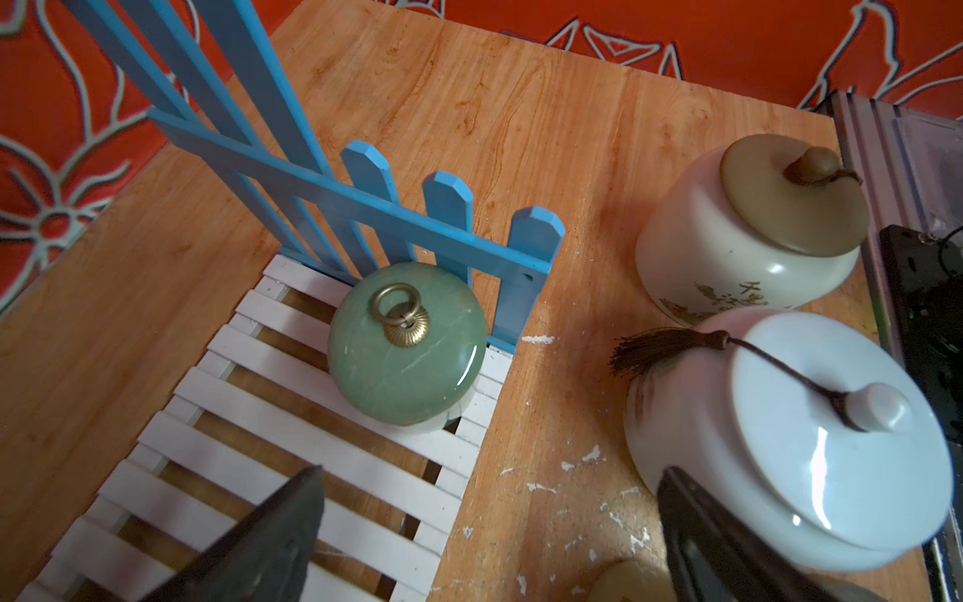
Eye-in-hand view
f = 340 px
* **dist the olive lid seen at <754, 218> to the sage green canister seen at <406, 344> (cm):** 22.8
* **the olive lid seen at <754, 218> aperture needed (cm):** 6.3
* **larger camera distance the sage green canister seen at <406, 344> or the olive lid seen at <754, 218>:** olive lid
